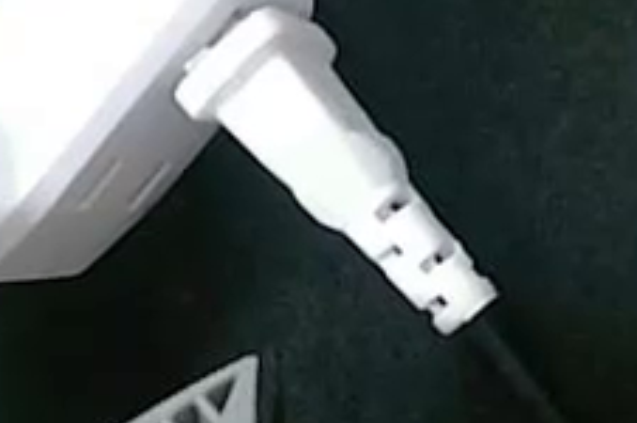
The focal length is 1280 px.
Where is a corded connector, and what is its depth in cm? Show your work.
Position in the image: (266, 80)
Opposite edges: (219, 40), (473, 260)
Apparent size = sqrt((473 - 219)**2 + (260 - 40)**2) = 336 px
True size ~ 3.6 cm
Depth = focal length * true size / apparent size = 1280 * 3.6 / 336 = 13.7 cm
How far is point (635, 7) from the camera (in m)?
0.143
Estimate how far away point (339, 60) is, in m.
0.153
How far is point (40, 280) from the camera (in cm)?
16.3
